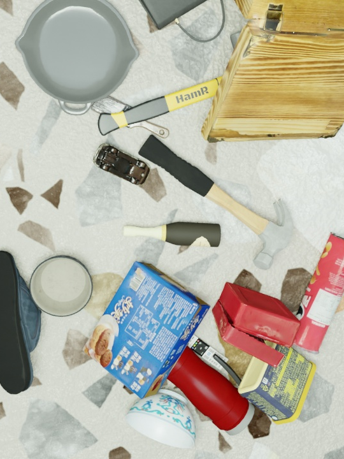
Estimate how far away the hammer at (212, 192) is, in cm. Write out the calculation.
Edge pixels: (150, 135), (275, 254)
Actual size across the line of sight ≈ 32.4 cm
Size in the image = √((275 − 150)² + (254 − 135)²) = 173 px
Focal length ≈ 580 px
Depth = focal length × actual size ÷ size in the image = 580 × 32.4 ÷ 173 = 108.6 cm
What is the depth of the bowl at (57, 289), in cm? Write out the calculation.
Edge pixels: (29, 287), (93, 287)
Actual size across the line of sight ≈ 12.0 cm
Size in the image = 93 − 29 = 64 px
Depth = focal length × actual size ÷ size in the image = 580 × 12.0 ÷ 64 = 108.8 cm
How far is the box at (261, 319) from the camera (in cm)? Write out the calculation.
Edge pixels: (216, 303), (293, 342)
Actual size across the line of sight ≈ 16.4 cm
Size in the image = √((293 − 216)² + (342 − 303)²) = 86 px
Depth = focal length × actual size ÷ size in the image = 580 × 16.4 ÷ 86 = 110.6 cm
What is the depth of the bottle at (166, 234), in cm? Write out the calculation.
Edge pixels: (123, 231), (221, 235)
Actual size across the line of sight ≈ 18.7 cm
Size in the image = √((221 − 123)² + (235 − 231)²) = 98 px
Depth = focal length × actual size ÷ size in the image = 580 × 18.7 ÷ 98 = 110.7 cm
